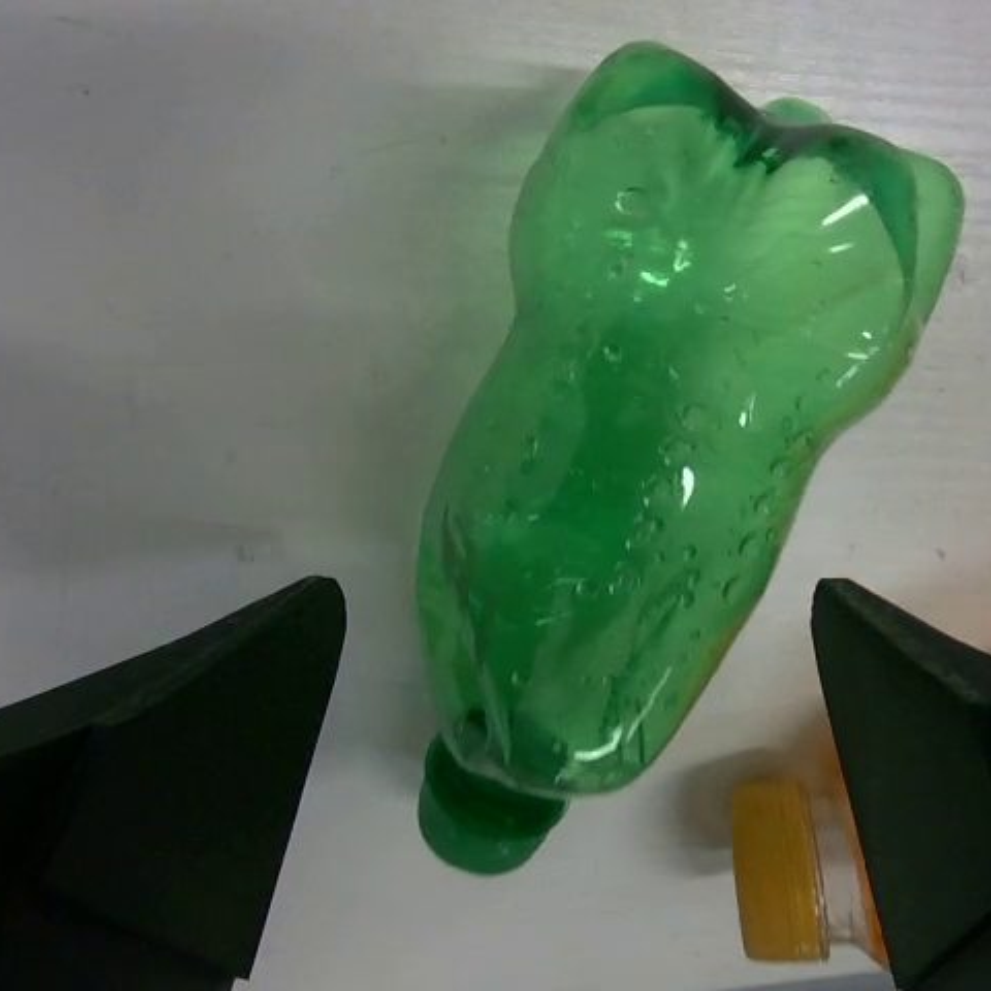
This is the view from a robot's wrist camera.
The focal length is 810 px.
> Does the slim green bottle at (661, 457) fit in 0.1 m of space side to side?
yes
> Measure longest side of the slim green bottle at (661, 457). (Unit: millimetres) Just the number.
163
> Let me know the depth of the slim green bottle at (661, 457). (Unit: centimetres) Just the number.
10.7
